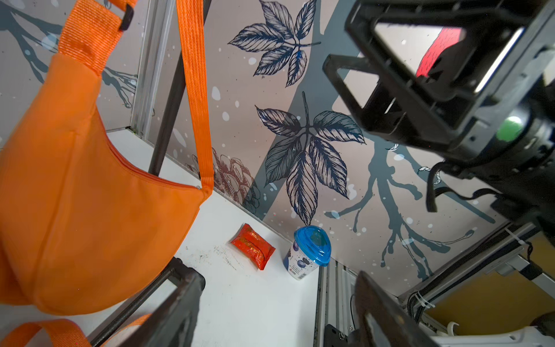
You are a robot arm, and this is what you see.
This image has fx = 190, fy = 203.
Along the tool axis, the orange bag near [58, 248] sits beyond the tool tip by 6.7 centimeters.
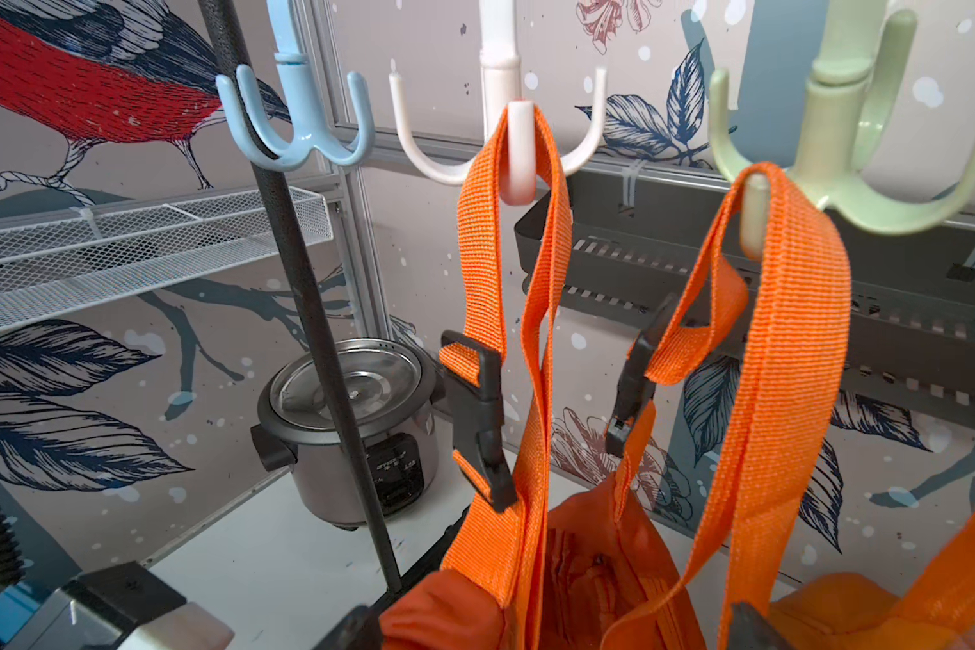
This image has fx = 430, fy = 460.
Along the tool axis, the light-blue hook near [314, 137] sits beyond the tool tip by 18.7 centimeters.
